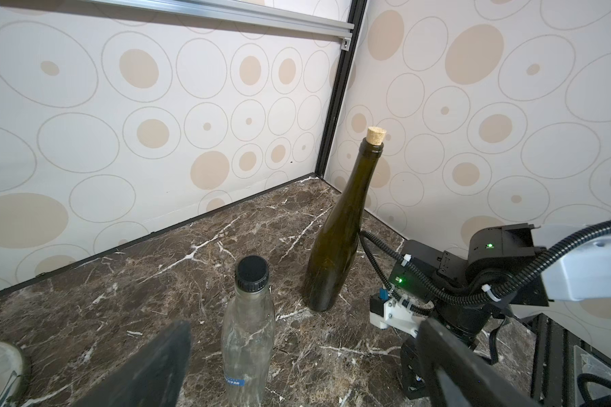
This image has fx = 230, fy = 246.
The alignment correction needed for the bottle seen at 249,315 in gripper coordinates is 4.8 cm left and 9.3 cm down.
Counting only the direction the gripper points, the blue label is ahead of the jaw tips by 8.5 cm.
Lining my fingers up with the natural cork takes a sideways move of 9.0 cm right.
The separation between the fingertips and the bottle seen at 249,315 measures 13.2 cm.
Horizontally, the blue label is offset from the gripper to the left.
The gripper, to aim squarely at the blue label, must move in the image down.
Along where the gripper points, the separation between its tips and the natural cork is 22.1 cm.
